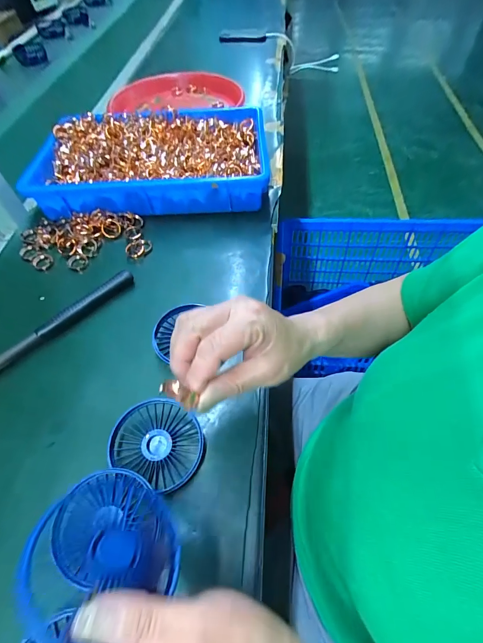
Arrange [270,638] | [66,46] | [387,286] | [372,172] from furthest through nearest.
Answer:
[372,172] → [66,46] → [387,286] → [270,638]

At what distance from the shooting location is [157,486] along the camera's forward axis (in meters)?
0.289

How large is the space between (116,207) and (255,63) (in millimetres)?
1013

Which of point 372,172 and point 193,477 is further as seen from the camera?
point 372,172

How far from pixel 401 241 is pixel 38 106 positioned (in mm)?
1018

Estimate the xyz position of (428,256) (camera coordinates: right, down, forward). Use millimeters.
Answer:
(634, -217, 1082)

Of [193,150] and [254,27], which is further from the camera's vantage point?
[254,27]

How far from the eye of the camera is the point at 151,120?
585 millimetres

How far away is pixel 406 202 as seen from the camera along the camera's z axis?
166.8 cm

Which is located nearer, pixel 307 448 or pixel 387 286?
pixel 387 286

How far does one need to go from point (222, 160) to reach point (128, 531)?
54.2 centimetres

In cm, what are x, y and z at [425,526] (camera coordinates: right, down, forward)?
(11.3, 12.7, 18.5)

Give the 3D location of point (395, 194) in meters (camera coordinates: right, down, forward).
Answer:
(0.832, -0.677, 1.751)

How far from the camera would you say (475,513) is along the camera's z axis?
0.159m

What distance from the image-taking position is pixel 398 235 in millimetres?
1038

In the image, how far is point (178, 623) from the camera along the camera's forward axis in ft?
0.497

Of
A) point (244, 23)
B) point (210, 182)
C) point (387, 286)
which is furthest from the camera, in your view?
point (244, 23)

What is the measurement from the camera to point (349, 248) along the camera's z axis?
1.099 metres

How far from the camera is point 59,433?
333 millimetres

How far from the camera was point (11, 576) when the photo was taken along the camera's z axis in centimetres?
26.3

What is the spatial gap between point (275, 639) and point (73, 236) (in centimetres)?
50.6

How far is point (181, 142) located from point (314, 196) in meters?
1.205

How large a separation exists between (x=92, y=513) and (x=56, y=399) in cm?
13.5
